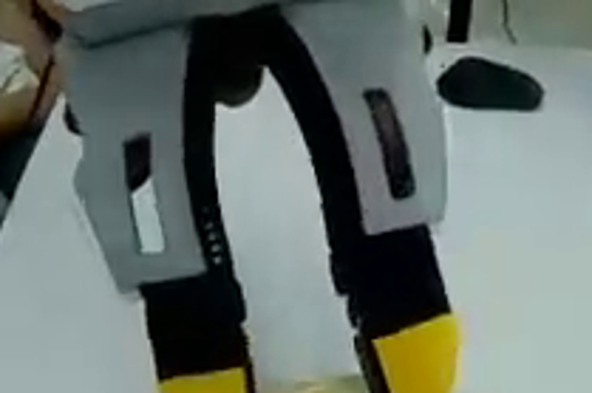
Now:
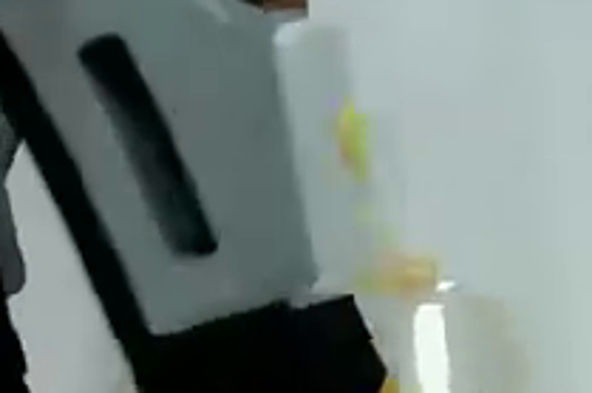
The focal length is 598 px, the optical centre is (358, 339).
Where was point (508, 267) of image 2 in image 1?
hidden
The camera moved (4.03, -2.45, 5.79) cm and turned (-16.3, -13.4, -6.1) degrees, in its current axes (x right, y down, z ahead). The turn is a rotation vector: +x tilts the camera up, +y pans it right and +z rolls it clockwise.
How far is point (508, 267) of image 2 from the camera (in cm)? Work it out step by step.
In image 1: hidden, so can't triangulate
Depth ~ 23.6 cm
